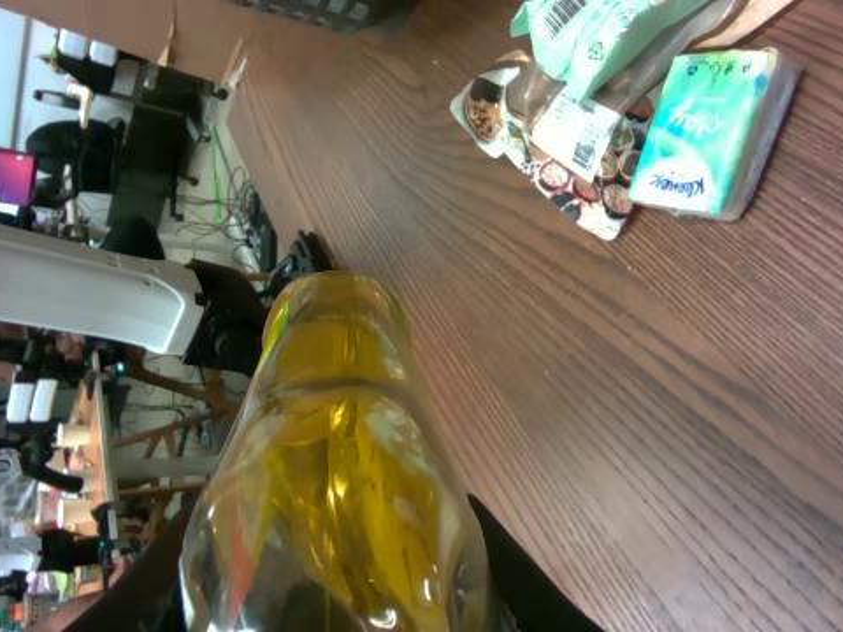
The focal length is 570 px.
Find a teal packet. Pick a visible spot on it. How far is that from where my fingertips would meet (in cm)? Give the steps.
Where the fingertips would meet: pixel (353, 522), depth: about 9.5 cm
Teal packet: pixel (729, 88), depth: about 26.0 cm
Forward = object depth - fingertip depth = 26.0 - 9.5 = 16.5 cm
Right of the fingertips: about 17.3 cm
Down from the fingertips: about -13.9 cm
Total distance = sqrt(forward^2 + right^2 + down^2) = sqrt(16.5^2 + 17.3^2 + (-13.9)^2) = 27.7 cm
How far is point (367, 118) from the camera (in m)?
0.58
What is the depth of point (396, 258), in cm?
51.2
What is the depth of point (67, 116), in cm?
415.2
